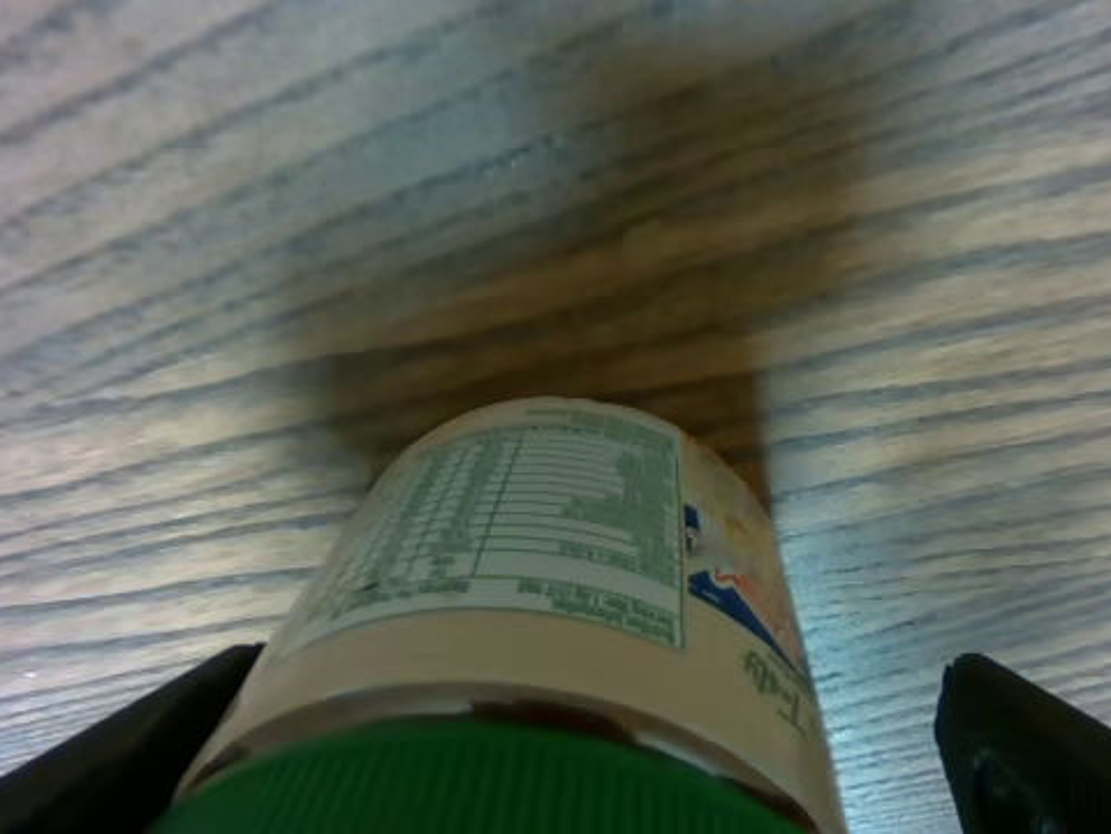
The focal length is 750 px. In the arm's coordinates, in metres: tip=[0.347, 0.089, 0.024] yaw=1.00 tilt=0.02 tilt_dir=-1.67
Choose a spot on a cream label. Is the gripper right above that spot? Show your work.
Cream label: at (545, 547)
Going straight down, the gripper lands at: (619, 551)
Offset right in the picture ≈ -0.006 m
Offset up in the picture ≈ 0.027 m
Picture right, in the arm's axes = (cos(yaw), sin(yaw)) = (cos(1.00), sin(1.00)) = (0.540, 0.841)
Picture up, in the arm's axes = (-sin(yaw), cos(yaw)) = (-0.841, 0.540)
Move = offset right · picture right + offset up · picture up = -0.006 · (0.540, 0.841) + 0.027 · (-0.841, 0.540) = (-0.026, 0.010) m
Target = tip + move = (0.347, 0.089) + (-0.026, 0.010) = (0.321, 0.099) m
Distance to move = √((-0.026)² + 0.010²) = 0.028 m
Lined up (within 0.02 m)? 0.028 ≥ 0.02, so no
